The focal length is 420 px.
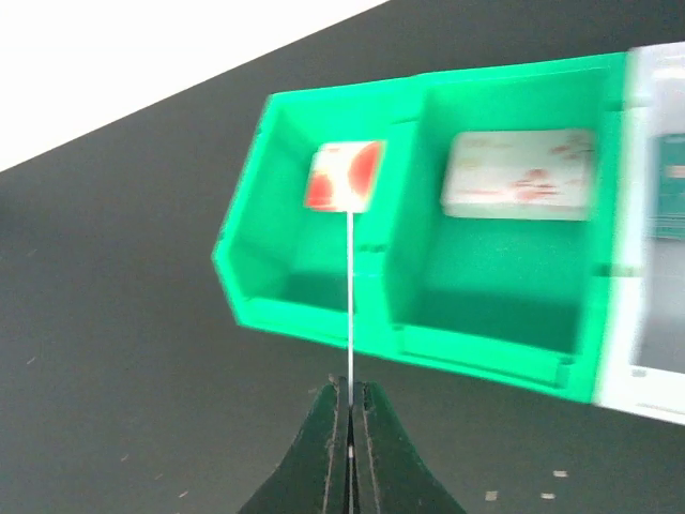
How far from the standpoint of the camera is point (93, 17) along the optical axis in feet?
1.551

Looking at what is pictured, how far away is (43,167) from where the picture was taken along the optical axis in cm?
65.9

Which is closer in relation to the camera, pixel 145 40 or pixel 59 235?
pixel 145 40

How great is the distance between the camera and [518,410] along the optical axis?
9.84 inches

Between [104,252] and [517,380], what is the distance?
47.7 cm

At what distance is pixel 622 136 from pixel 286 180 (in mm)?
229

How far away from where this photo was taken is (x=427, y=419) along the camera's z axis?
27.2 centimetres

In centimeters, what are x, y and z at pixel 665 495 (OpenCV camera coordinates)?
(16.5, 11.9, 20.9)

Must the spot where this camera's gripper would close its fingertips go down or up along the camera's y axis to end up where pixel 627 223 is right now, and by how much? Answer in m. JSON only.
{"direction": "up", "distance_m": 0.049}

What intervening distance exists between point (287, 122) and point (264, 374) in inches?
7.95

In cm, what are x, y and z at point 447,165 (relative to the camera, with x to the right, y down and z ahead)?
(8.1, -6.8, 30.8)

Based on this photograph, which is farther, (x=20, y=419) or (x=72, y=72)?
(x=72, y=72)

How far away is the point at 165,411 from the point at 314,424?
1.161 feet

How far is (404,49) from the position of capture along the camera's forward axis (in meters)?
0.400

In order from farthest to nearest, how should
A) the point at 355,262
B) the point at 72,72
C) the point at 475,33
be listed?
the point at 72,72 → the point at 475,33 → the point at 355,262

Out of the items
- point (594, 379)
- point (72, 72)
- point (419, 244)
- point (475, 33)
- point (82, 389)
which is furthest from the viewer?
point (72, 72)

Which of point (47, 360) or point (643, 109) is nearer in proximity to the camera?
point (643, 109)

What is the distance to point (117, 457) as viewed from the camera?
0.378 m

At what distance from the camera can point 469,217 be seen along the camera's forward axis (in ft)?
0.989

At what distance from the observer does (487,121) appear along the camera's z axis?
0.944 feet

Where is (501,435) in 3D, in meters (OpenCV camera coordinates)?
(0.098, 0.106, 0.250)

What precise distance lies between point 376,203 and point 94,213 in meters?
0.450

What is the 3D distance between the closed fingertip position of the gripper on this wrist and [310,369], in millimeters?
233

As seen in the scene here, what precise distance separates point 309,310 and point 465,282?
0.108 metres

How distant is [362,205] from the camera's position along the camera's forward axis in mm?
328

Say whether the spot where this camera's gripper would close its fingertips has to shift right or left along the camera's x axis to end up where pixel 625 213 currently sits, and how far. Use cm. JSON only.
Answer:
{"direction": "right", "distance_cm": 12.9}

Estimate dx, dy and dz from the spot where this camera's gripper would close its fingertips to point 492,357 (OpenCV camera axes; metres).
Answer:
(0.083, 0.021, 0.135)
